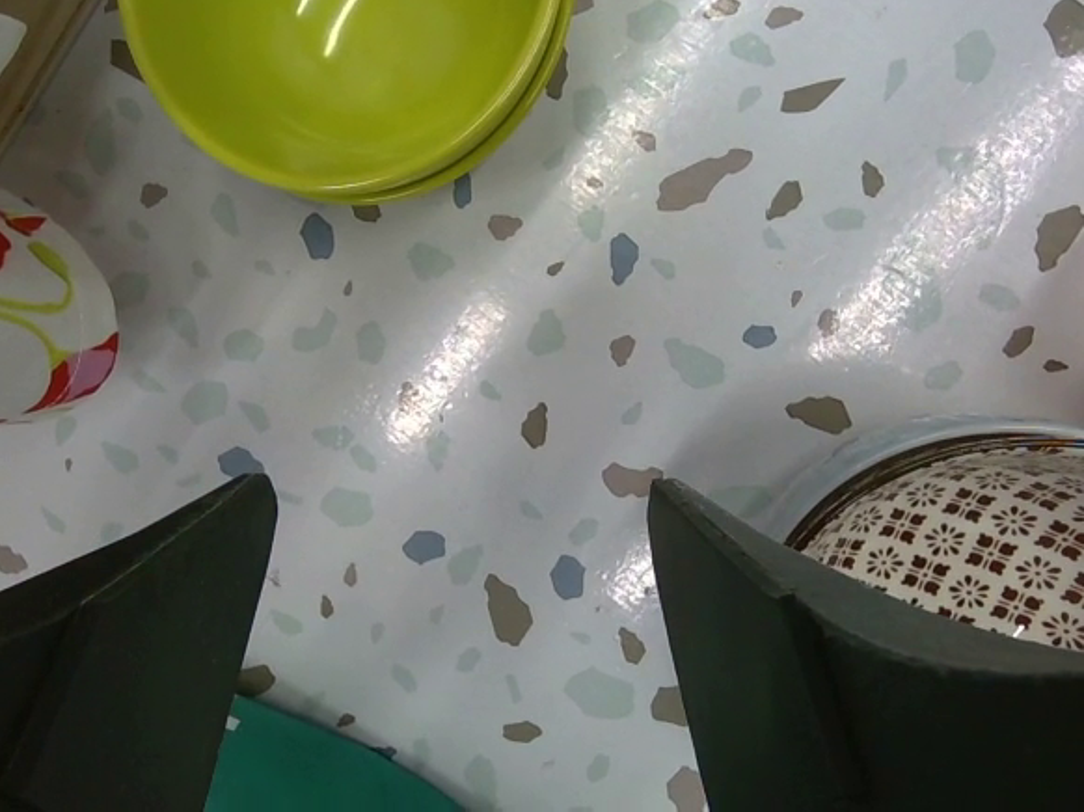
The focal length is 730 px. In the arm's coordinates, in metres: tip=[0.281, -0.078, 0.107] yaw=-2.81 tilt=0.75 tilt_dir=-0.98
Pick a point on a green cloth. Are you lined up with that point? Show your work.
Green cloth: at (278, 764)
Going straight down, the gripper lands at: (539, 411)
Error right in the picture ≈ -0.085 m
Error up in the picture ≈ -0.124 m
Picture right, in the arm's axes = (cos(yaw), sin(yaw)) = (cos(-2.81), sin(-2.81)) = (-0.946, -0.326)
Picture up, in the arm's axes = (-sin(yaw), cos(yaw)) = (0.326, -0.946)
Move = error right * picture right + error up * picture up = -0.085 * (-0.946, -0.326) + (-0.124) * (0.326, -0.946) = (0.040, 0.145) m
New position = tip + move = (0.281, -0.078) + (0.040, 0.145) = (0.321, 0.067) m
Length of the move = sqrt(0.040^2 + 0.145^2) = 0.150 m
Lined up (within 0.02 m)? 0.150 >= 0.02, so no
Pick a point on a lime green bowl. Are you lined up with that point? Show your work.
Lime green bowl: at (336, 56)
Going straight down, the gripper lands at: (539, 411)
Error right in the picture ≈ -0.055 m
Error up in the picture ≈ 0.107 m
Picture right, in the arm's axes = (cos(yaw), sin(yaw)) = (cos(-2.81), sin(-2.81)) = (-0.946, -0.326)
Picture up, in the arm's axes = (-sin(yaw), cos(yaw)) = (0.326, -0.946)
Move = error right * picture right + error up * picture up = -0.055 * (-0.946, -0.326) + 0.107 * (0.326, -0.946) = (0.087, -0.083) m
New position = tip + move = (0.281, -0.078) + (0.087, -0.083) = (0.368, -0.161) m
Length of the move = sqrt(0.087^2 + (-0.083)^2) = 0.120 m
Lined up (within 0.02 m)? 0.120 >= 0.02, so no
